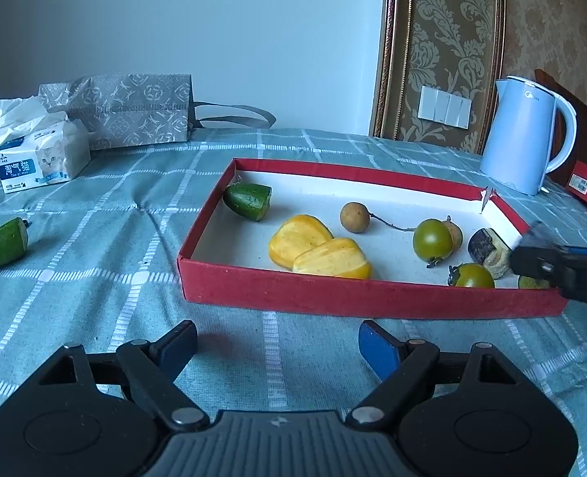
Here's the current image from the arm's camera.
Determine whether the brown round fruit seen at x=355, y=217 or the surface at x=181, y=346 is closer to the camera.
the surface at x=181, y=346

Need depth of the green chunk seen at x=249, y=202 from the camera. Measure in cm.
25.7cm

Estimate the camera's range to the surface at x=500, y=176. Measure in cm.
51.9cm

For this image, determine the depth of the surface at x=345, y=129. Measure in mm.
780mm

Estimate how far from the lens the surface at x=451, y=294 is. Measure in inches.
6.7in

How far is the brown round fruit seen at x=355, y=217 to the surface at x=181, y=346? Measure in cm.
18.2cm

